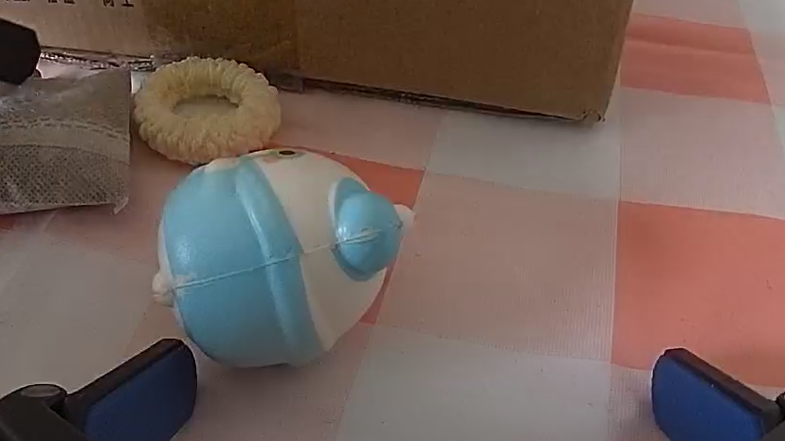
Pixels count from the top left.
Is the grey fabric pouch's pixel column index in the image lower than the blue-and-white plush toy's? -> yes
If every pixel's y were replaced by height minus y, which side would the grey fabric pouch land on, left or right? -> left
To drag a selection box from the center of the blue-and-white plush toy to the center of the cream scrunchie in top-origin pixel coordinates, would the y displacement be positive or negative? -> negative
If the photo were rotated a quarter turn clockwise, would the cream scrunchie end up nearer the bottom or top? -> top
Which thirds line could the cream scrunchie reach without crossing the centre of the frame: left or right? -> left
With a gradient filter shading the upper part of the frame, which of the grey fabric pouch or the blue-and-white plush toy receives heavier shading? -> the grey fabric pouch
